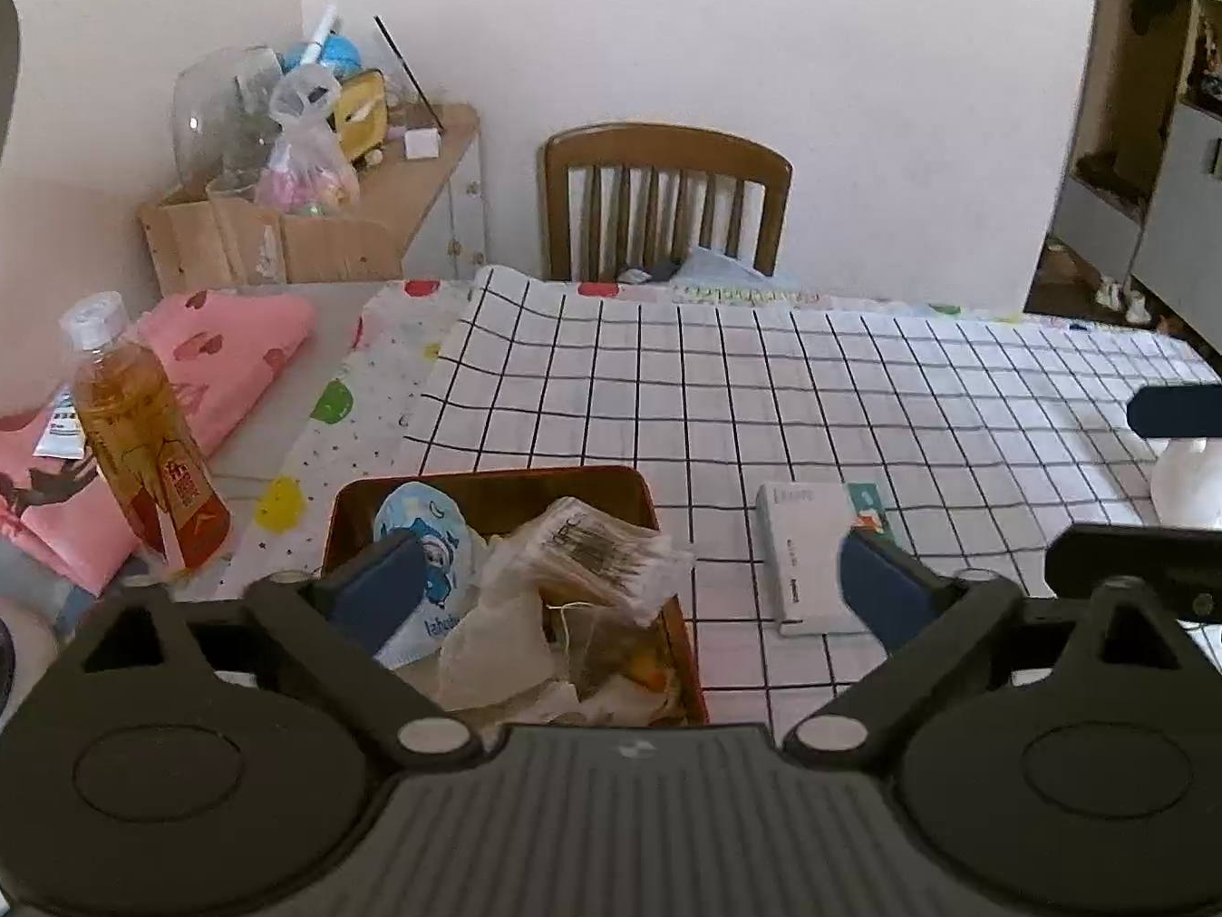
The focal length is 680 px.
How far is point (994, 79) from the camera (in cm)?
118.2
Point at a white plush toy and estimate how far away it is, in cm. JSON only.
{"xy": [1203, 486], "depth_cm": 38.2}
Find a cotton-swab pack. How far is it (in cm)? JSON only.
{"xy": [609, 559], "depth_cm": 31.5}
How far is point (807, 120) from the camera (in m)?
1.24
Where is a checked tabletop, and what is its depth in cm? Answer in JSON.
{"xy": [822, 404], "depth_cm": 55.8}
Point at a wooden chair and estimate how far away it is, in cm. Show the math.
Position in the image: (668, 200)
Opposite edges: (540, 205), (789, 196)
Apparent span = √((789 − 540)² + (205 − 196)²) = 249 px
Real span ≈ 46.2 cm
Distance = focal length × real span / apparent span = 680 × 46.2 / 249 = 126.2 cm
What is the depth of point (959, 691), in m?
0.07
